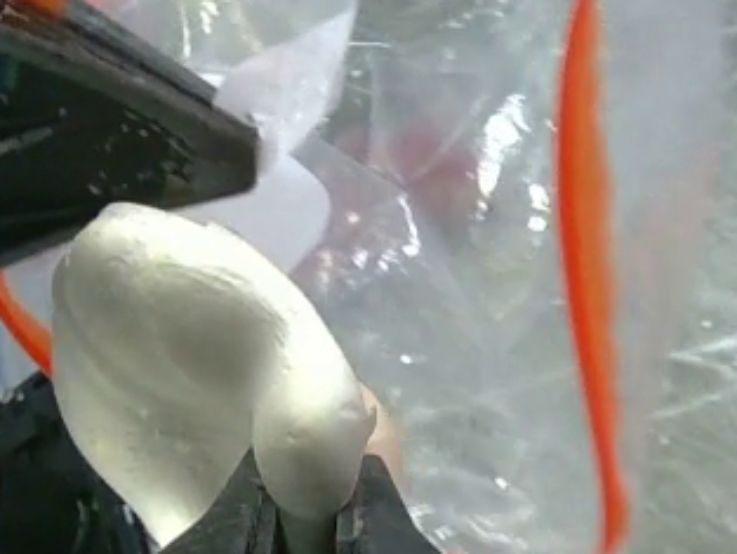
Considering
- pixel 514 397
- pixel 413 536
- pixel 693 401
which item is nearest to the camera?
pixel 413 536

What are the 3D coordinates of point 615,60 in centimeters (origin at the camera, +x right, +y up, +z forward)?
(11.5, 10.0, 43.9)

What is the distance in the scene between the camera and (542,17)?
46.9 cm

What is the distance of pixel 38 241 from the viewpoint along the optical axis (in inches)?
6.64

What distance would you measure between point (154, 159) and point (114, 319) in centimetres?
5.1

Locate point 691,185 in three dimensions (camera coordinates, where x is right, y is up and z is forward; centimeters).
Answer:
(13.5, 3.8, 39.3)

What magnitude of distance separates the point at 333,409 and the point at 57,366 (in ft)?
0.168

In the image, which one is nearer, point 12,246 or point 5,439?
point 12,246

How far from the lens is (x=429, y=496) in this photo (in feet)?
1.257

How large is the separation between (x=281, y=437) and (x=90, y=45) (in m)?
0.081

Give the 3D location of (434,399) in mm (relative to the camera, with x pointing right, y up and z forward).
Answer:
(29, -54, 403)

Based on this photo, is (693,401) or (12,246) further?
(693,401)

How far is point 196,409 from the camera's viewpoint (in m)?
0.129

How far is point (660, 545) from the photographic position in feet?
1.087

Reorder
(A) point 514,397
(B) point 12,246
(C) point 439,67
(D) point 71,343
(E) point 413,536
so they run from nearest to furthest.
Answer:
(E) point 413,536 → (D) point 71,343 → (B) point 12,246 → (A) point 514,397 → (C) point 439,67

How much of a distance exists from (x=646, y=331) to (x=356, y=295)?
135mm

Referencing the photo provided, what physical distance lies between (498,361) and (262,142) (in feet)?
0.781

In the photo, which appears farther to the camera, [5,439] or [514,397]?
[5,439]

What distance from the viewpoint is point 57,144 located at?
0.159 metres

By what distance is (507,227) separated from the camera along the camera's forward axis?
0.425 metres

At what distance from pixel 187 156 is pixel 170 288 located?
2.27 inches

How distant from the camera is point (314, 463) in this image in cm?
10.9

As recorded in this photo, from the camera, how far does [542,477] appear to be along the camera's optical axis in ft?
1.194
